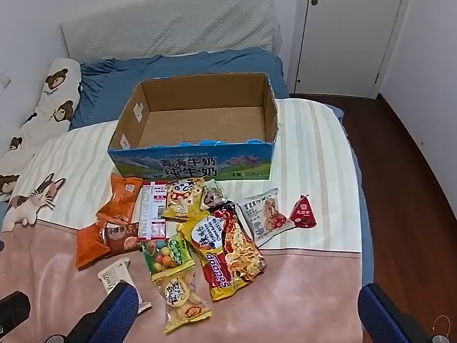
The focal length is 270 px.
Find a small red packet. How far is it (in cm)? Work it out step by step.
Location: (301, 213)
Opposite edges: (296, 202), (306, 228)
Size in the image = sqrt((306 - 296)^2 + (228 - 202)^2) = 28 px
Real size: about 5.7 cm
Depth = focal length * real size / size in the image = 270 * 5.7 / 28 = 55.0 cm
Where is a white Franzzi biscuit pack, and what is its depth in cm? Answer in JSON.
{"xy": [114, 273], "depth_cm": 46.8}
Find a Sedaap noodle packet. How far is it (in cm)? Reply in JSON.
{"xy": [231, 256], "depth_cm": 48.4}
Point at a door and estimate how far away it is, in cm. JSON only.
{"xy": [357, 4], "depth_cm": 133.3}
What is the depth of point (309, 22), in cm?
148.1
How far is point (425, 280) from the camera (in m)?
1.28
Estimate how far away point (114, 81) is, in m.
1.30
